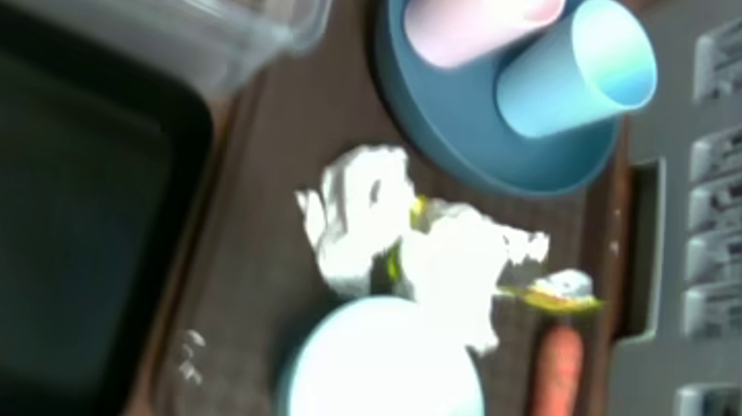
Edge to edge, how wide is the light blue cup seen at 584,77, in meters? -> 0.066 m
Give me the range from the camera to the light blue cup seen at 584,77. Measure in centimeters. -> 40.8 cm
